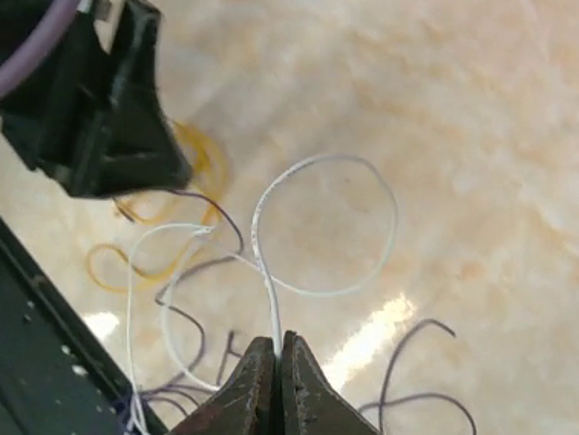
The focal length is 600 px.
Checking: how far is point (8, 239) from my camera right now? I'd estimate 44.7 cm.
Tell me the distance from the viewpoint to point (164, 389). It's roughly 39.1 cm from the lens.
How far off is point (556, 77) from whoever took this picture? Around 37.3 cm.
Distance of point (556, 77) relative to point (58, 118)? It's about 28.8 cm.
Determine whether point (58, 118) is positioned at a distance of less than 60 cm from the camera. yes
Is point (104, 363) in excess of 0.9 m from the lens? no
